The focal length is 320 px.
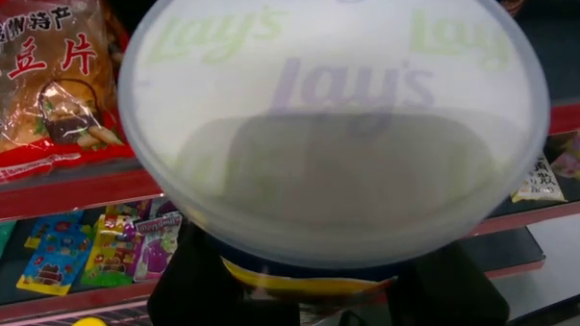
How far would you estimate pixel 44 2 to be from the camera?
1.202 feet

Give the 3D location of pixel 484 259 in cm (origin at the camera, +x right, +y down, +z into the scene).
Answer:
(67.5, 33.5, 109.6)

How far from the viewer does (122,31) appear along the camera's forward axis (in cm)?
45.2

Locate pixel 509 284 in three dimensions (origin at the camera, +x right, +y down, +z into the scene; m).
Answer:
(0.767, 0.424, 1.103)

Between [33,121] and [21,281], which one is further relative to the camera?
[21,281]

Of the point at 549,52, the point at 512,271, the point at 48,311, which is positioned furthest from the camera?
the point at 512,271

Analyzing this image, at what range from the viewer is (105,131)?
349 mm

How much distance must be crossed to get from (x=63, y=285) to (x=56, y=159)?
1.603 feet

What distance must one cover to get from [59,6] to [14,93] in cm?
11.6

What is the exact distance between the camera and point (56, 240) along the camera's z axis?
71.8cm

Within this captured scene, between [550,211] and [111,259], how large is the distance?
106.1 cm

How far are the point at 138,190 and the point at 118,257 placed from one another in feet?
1.440

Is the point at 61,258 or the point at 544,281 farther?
the point at 544,281

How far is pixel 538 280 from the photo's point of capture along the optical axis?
3.654 ft

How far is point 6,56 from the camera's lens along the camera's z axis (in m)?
0.356

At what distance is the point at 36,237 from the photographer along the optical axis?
731 millimetres

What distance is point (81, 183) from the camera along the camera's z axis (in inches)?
13.83

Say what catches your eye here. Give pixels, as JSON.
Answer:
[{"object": "white-lidded chip can", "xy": [333, 122]}]
